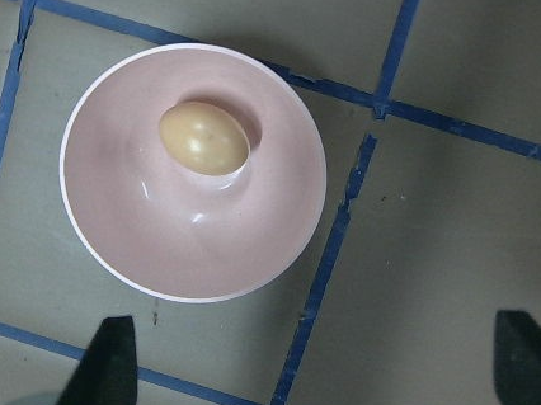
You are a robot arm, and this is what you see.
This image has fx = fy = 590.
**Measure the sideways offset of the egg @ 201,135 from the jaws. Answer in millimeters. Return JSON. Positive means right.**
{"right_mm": -49}

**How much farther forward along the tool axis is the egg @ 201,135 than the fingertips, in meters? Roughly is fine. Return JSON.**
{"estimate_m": 0.18}

